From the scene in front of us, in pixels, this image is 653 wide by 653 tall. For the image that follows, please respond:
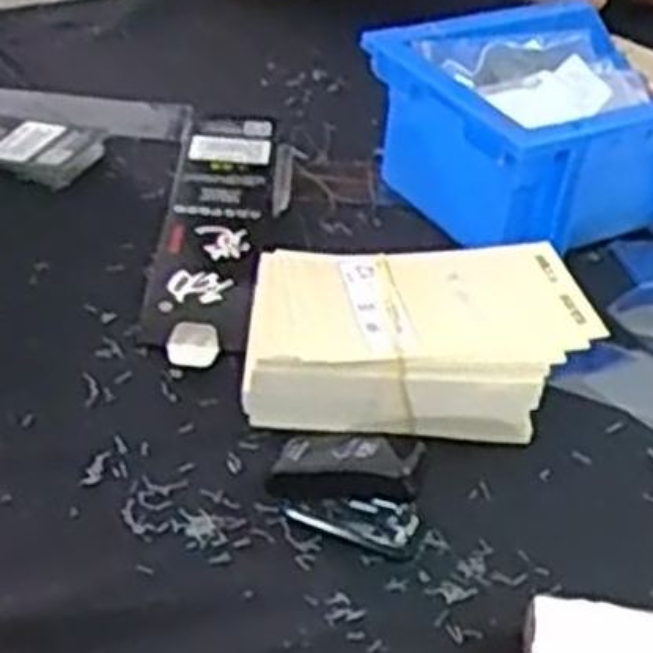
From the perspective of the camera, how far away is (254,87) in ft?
2.248

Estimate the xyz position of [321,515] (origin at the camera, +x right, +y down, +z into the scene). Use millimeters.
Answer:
(-2, 66, 412)

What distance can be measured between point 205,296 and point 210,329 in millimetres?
23

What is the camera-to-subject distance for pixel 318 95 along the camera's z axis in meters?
0.693

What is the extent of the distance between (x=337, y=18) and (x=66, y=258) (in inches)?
12.09

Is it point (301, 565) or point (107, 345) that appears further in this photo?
point (107, 345)

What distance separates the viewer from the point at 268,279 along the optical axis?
0.484 metres

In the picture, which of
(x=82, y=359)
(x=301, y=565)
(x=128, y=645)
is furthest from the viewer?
(x=82, y=359)

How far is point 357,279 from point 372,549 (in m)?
0.120

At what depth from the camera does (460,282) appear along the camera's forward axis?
18.77 inches

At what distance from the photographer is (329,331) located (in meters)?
0.452

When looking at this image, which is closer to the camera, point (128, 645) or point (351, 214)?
point (128, 645)

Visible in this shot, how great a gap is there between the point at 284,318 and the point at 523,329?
0.092 metres

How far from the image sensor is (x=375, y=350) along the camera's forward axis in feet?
1.465

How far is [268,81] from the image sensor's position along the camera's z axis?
27.31 inches

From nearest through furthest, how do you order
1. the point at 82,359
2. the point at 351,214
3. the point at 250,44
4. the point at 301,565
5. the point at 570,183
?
the point at 301,565
the point at 82,359
the point at 570,183
the point at 351,214
the point at 250,44

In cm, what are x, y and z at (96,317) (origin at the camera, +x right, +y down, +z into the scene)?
(-9.8, -0.4, 50.2)

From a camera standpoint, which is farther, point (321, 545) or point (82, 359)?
point (82, 359)

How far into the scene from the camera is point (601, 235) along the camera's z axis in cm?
58.4

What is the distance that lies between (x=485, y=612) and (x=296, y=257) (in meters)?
0.171

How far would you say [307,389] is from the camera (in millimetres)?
445

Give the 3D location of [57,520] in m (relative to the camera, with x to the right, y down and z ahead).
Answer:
(-0.094, 0.068, 0.410)

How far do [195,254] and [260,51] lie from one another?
0.235 metres
